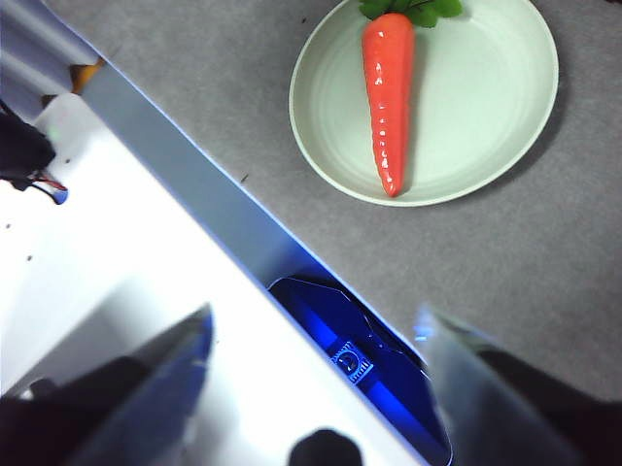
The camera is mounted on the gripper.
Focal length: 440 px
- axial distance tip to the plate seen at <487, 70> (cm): 24
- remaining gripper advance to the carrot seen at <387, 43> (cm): 24
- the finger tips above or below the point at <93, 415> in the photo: above
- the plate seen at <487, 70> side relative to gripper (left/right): right
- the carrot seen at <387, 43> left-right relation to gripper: right
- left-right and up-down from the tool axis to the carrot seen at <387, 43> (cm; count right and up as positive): (5, 9)
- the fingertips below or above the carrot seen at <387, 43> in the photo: below
